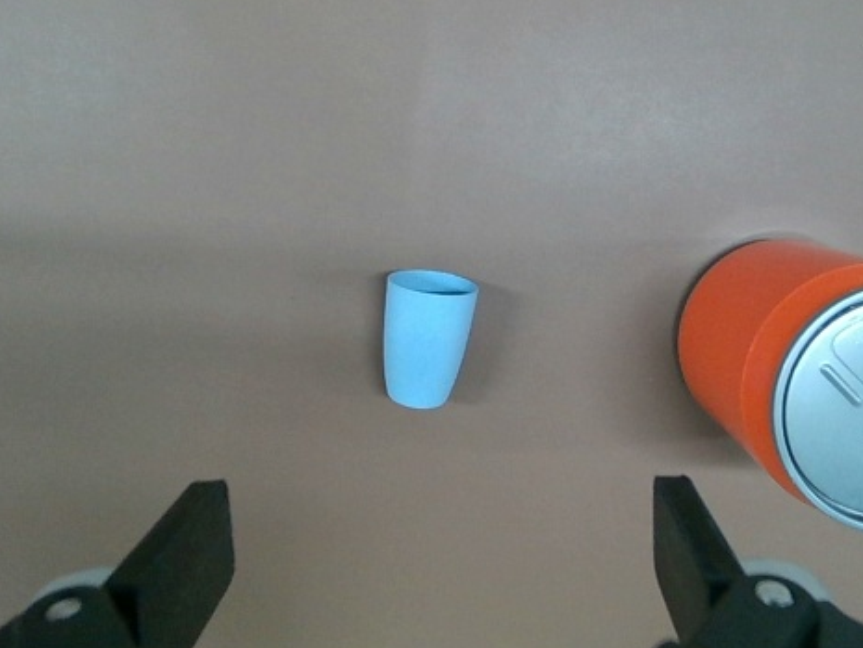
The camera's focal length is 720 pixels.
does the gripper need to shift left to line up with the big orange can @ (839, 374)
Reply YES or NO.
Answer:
NO
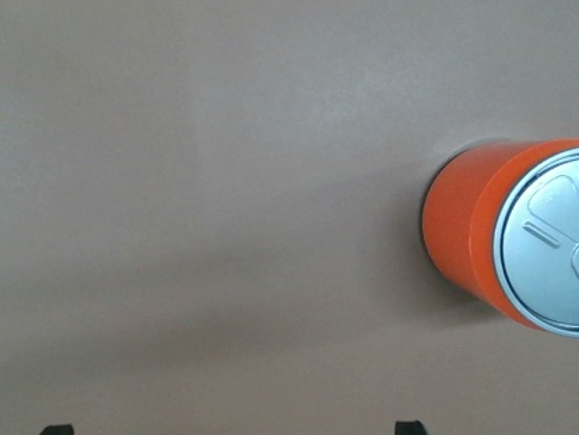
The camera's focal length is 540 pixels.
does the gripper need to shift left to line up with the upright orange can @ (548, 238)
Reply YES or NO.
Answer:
NO
